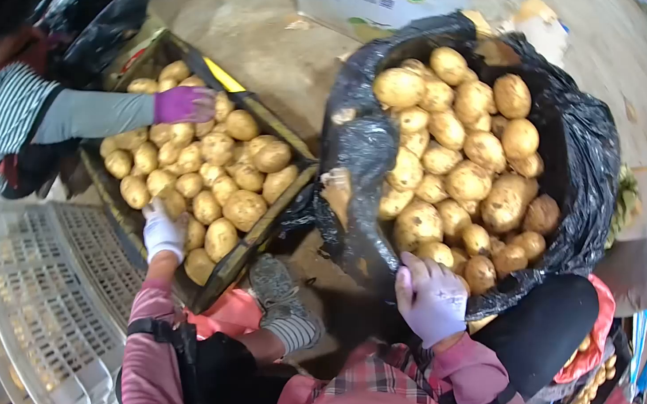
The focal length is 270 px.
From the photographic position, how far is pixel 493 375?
259 mm

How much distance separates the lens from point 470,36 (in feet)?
1.22

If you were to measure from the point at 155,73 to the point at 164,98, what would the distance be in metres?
0.22

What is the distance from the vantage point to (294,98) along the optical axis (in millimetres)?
722

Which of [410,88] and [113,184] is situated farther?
[113,184]

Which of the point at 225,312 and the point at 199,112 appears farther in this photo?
the point at 225,312

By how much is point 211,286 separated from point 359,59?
47.2 centimetres

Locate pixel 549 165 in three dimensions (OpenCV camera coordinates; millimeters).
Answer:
(442, -89, 400)

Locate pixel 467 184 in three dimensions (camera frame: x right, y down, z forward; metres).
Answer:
(0.273, -0.040, 0.468)

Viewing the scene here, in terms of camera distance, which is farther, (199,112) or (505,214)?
(199,112)

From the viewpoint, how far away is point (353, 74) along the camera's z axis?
36.6 centimetres

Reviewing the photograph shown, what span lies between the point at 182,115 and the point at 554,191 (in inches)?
30.67

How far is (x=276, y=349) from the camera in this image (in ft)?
1.60

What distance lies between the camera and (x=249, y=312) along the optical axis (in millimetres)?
659

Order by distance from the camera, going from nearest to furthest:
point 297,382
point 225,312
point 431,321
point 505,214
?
point 431,321 → point 297,382 → point 505,214 → point 225,312

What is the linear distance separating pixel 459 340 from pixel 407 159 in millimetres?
317

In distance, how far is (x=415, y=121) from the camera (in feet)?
1.51

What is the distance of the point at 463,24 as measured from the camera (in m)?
0.34

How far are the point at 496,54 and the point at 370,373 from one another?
626 mm

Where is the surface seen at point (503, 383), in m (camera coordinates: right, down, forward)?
(0.246, 0.250, 0.252)

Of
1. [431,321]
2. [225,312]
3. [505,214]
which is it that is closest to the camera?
[431,321]

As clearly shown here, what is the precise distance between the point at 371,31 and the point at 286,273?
2.202 feet

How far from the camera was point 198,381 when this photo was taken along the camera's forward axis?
0.31m
